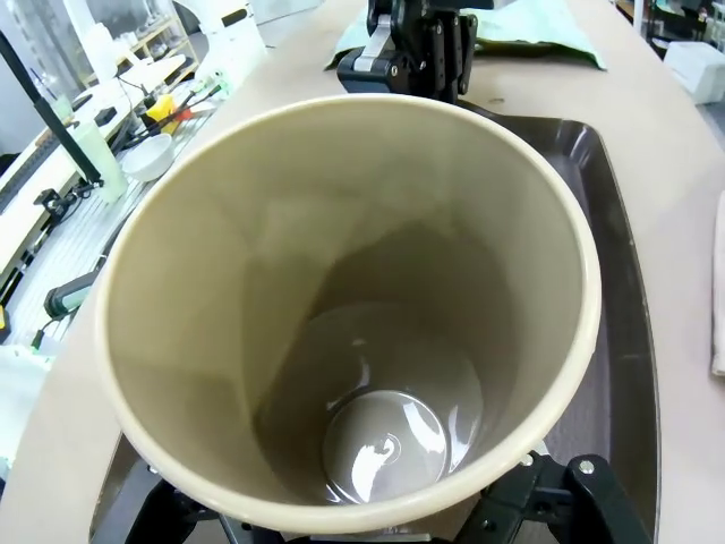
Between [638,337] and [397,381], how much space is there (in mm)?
131

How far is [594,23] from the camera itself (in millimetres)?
476

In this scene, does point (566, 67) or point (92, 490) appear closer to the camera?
point (92, 490)

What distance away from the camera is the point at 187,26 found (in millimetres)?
4342

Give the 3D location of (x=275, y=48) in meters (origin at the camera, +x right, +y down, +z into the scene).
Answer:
(-0.149, -0.398, 0.605)

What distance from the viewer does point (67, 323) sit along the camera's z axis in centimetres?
53.5

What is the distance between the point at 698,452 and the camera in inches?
6.12

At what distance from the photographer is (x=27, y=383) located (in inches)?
14.93

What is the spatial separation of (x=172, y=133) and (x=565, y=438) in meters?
0.923

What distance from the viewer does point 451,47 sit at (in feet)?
0.692

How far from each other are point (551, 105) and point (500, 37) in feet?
0.555

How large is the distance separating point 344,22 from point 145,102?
1.523ft

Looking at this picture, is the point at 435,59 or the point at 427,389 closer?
the point at 427,389

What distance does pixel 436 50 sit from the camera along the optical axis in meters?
0.189

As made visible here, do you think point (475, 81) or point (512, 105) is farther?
point (475, 81)

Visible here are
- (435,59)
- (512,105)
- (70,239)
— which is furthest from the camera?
(70,239)

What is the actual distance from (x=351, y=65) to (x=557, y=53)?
1.320ft

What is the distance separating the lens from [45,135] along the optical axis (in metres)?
0.976

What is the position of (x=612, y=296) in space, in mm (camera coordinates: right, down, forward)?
(148, 7, 214)

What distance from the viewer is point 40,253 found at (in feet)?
2.250

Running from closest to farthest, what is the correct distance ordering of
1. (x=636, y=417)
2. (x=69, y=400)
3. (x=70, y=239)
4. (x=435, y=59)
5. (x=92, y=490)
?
(x=636, y=417) < (x=435, y=59) < (x=92, y=490) < (x=69, y=400) < (x=70, y=239)

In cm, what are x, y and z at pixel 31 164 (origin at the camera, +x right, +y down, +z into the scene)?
(-94.2, -33.7, 85.3)

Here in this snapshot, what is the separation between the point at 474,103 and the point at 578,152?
0.129 m
